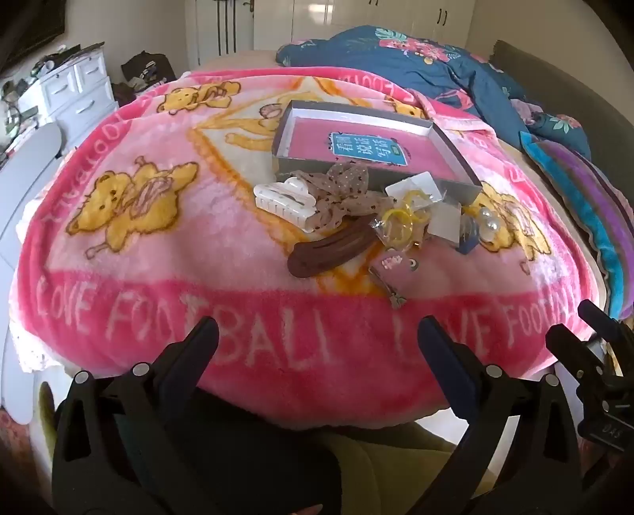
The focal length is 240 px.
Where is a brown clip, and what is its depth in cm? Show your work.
Position in the image: (331, 254)
Opposite edges: (328, 235), (342, 264)
Apparent span = √((342 - 328)² + (264 - 235)²) = 32 px
Physical span ≈ 3.2 cm
Distance from the camera = focal length × physical span / apparent span = 240 × 3.2 / 32 = 24.0 cm
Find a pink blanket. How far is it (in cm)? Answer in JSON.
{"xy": [158, 285], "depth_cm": 18.9}
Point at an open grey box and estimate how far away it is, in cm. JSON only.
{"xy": [314, 166], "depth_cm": 28.1}
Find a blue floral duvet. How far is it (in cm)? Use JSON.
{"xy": [416, 63], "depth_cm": 50.4}
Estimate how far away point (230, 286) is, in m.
0.204
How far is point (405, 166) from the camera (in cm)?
35.5
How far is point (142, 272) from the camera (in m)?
0.198
